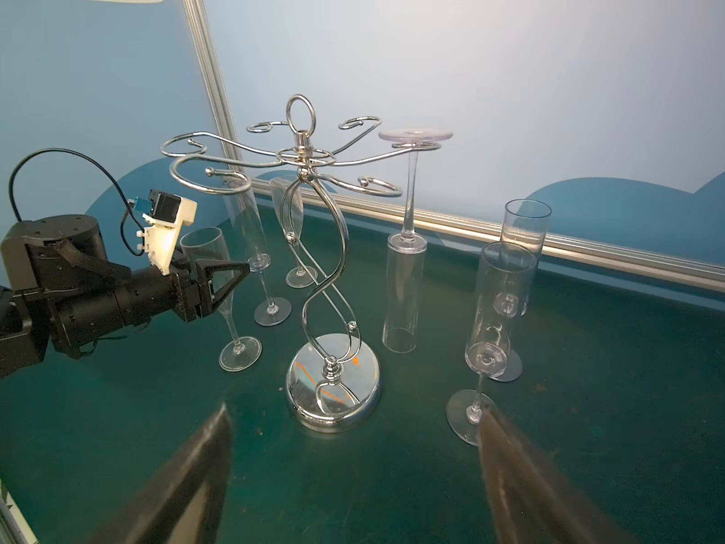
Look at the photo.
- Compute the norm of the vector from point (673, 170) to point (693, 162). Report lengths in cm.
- Around 2.2 centimeters, point to point.
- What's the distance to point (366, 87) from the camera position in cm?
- Close to 62.4 centimeters.
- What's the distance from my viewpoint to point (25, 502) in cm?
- Its depth is about 36.9 centimeters.
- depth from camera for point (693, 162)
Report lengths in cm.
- Roughly 47.2 centimeters.
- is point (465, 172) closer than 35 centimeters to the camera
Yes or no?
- no
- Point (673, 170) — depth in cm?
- Maybe 48.7 centimeters.
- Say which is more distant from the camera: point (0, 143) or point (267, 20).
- It's point (267, 20).
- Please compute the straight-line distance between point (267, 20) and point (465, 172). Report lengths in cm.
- Around 54.4 centimeters.
